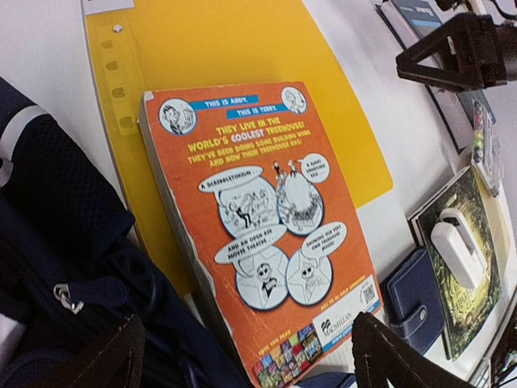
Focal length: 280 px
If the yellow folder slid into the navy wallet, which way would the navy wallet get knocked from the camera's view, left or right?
right
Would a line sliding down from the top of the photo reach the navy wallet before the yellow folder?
no
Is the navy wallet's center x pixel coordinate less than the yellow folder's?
no
